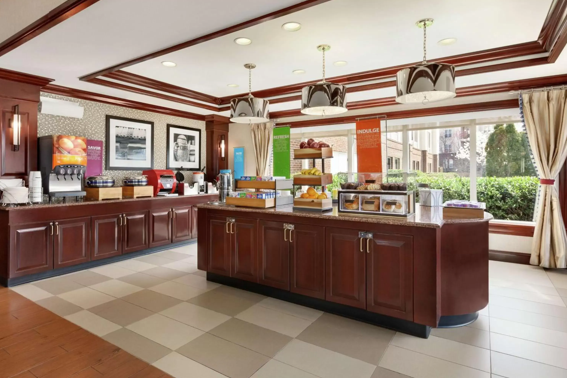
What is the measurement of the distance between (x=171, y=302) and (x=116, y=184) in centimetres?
334

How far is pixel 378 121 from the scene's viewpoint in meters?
6.01

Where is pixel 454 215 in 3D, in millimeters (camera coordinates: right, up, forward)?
(1662, -256, 3134)

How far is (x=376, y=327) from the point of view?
3.02 metres

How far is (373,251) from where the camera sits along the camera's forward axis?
299 centimetres

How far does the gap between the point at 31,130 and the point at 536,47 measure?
6809mm

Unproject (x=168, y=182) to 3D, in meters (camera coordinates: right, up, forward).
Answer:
(-2.21, 0.12, 6.15)

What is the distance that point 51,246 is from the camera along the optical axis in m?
4.40

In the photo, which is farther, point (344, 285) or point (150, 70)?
point (150, 70)

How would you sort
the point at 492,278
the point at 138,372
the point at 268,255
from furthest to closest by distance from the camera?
1. the point at 492,278
2. the point at 268,255
3. the point at 138,372

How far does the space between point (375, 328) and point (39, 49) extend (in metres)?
4.73

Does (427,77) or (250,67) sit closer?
(427,77)

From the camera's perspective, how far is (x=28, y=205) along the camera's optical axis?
13.9 ft

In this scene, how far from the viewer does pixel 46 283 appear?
13.8 ft

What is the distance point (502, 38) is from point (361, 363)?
377 cm

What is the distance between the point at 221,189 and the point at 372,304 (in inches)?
99.4

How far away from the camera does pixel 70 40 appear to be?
11.5ft

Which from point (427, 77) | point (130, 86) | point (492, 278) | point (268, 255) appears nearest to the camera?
point (427, 77)

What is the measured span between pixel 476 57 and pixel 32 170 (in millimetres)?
6383

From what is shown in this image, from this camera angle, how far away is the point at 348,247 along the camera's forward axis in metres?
3.13

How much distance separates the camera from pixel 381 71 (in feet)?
15.6

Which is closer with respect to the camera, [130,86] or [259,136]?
[130,86]

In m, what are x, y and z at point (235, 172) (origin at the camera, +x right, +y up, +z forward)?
(-1.20, 0.41, 8.06)
